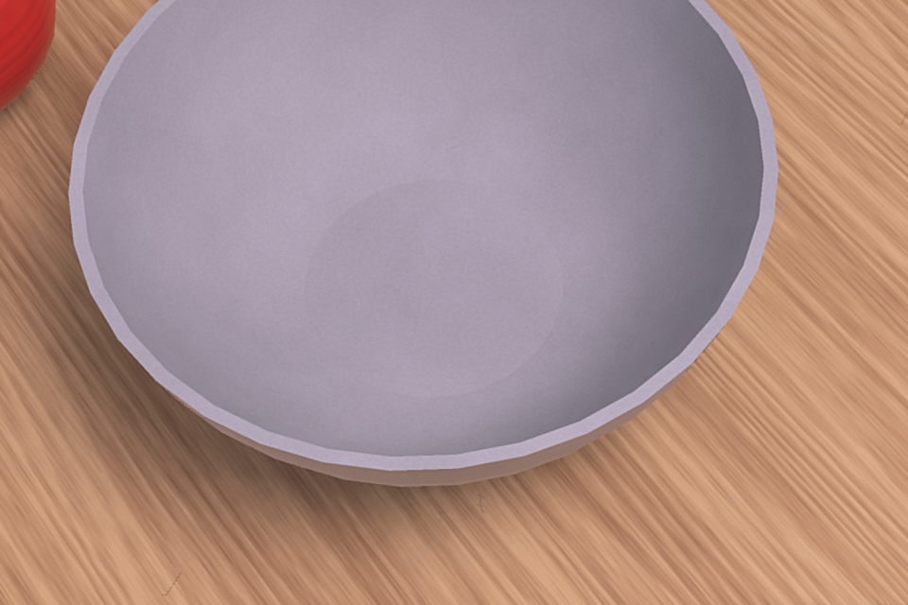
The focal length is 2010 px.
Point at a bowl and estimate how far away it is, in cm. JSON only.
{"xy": [422, 219], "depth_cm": 47.7}
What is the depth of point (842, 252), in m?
0.472
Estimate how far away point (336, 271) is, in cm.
47.0
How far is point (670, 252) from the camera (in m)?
0.452
